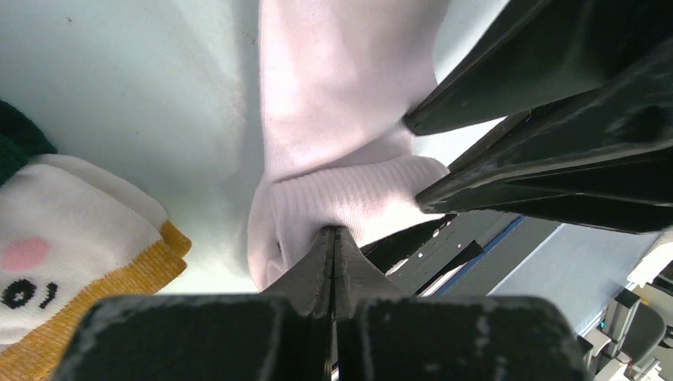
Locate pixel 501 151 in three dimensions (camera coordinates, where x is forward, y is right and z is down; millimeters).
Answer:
(105, 51, -13)

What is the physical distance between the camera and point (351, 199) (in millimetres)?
138

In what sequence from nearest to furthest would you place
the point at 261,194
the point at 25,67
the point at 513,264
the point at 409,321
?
the point at 409,321, the point at 25,67, the point at 261,194, the point at 513,264

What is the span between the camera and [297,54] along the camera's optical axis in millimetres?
122

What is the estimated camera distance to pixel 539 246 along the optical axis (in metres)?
0.32

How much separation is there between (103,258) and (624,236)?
1.861 ft

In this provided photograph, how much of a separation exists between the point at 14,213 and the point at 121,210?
0.077 feet

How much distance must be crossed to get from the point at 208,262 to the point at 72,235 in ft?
0.19

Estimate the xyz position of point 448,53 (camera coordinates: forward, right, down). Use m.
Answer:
(0.164, 0.053, -0.067)

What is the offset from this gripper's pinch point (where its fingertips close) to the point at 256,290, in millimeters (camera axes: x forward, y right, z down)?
(22, -39, 32)

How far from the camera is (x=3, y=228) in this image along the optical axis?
0.09 meters

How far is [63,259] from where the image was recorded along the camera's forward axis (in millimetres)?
101

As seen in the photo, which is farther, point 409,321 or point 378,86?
point 378,86

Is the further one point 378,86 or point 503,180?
point 378,86

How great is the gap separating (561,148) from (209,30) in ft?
0.36

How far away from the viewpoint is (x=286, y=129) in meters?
0.13

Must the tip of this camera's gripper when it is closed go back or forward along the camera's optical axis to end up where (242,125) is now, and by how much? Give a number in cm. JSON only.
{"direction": "back", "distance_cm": 1.9}

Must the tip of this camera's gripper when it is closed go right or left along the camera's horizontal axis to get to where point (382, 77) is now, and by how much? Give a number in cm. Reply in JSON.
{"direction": "right", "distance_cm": 2.0}

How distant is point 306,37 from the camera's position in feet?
0.40

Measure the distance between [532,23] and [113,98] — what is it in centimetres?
13.2

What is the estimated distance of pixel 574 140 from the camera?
0.09m

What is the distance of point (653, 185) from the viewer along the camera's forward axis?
100 mm

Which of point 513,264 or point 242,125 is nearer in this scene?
point 242,125

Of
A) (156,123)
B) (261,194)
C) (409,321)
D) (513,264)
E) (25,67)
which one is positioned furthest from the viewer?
(513,264)

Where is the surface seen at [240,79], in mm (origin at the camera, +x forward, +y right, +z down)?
(122, -35, -40)

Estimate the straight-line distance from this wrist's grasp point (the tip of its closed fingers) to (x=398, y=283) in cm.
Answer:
10.0

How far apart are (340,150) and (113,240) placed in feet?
0.28
